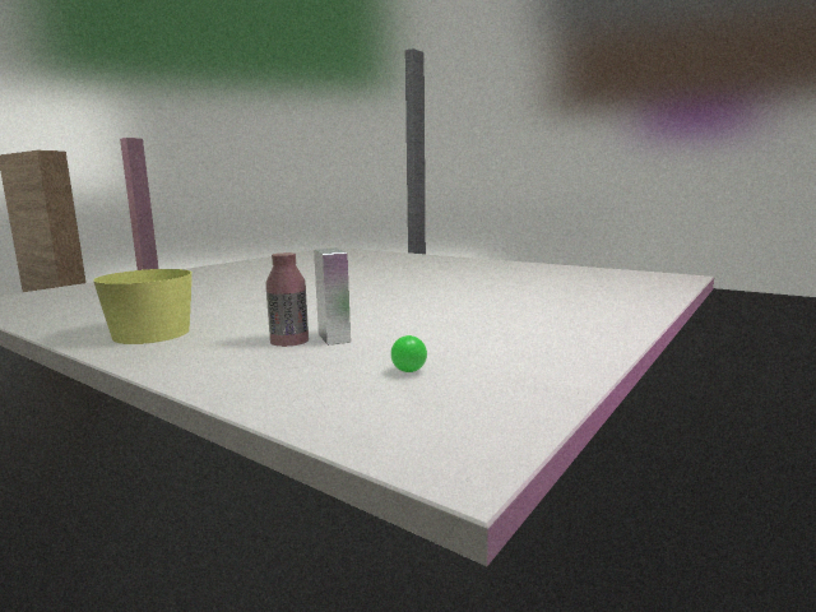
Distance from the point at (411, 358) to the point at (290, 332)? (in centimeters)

19 centimetres

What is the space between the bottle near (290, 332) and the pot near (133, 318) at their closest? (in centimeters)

12 centimetres

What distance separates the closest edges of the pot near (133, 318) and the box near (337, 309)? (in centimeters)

18 centimetres

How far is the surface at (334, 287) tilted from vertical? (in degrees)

0°

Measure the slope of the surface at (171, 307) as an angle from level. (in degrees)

82°

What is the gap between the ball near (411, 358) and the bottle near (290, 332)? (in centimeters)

15 centimetres

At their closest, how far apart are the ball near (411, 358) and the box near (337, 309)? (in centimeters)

11 centimetres

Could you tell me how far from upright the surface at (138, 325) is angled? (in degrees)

9°

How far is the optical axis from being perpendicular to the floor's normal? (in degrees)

13°

